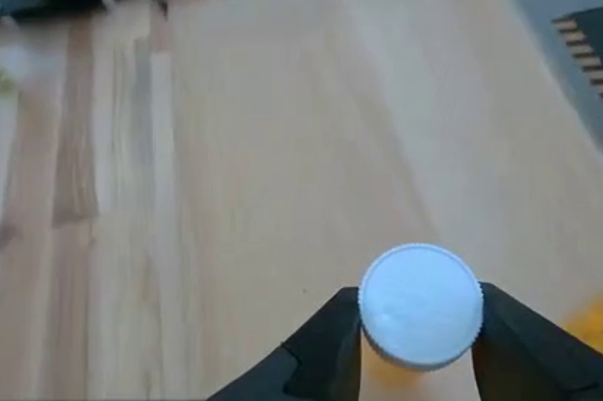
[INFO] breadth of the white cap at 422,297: 25 mm.
